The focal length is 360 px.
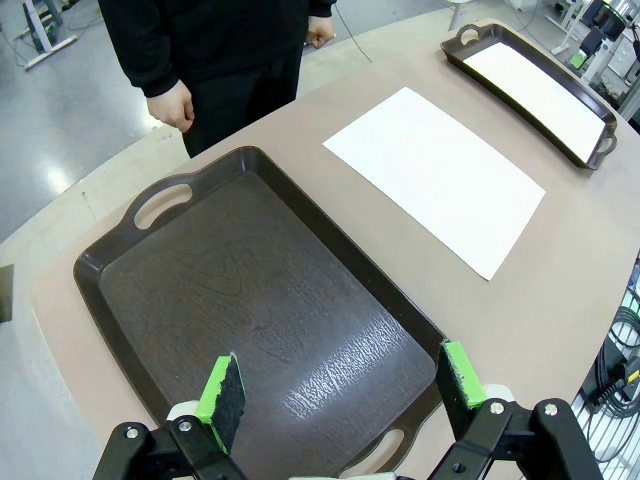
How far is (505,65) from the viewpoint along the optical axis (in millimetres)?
647

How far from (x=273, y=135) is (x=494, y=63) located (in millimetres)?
517

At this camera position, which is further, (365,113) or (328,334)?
(365,113)

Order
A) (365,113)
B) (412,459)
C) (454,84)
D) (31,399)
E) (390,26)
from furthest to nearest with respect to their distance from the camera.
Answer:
(390,26) → (31,399) → (454,84) → (365,113) → (412,459)

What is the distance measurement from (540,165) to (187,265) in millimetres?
569

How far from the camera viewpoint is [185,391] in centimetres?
34.4

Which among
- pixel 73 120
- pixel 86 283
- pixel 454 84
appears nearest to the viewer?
pixel 86 283

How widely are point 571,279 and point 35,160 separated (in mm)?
2196

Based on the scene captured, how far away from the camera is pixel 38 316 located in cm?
36.2

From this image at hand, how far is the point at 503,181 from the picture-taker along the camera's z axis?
19.79 inches

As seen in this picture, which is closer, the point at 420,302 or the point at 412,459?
the point at 412,459

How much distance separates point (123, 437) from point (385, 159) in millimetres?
478

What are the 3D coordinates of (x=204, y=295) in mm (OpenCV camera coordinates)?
(-130, 56, 392)

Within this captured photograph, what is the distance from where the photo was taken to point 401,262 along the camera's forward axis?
0.43m

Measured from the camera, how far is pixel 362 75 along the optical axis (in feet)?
1.91

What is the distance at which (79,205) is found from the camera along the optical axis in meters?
1.36

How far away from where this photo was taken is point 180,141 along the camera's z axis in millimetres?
1539

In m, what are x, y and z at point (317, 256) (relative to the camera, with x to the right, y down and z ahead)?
(-0.003, 0.013, 0.420)

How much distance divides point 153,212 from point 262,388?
0.839 feet

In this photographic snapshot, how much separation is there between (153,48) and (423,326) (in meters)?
0.56

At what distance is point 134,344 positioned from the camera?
1.183ft

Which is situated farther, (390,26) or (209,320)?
(390,26)

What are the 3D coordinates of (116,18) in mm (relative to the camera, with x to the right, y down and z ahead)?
(-307, -343, 407)
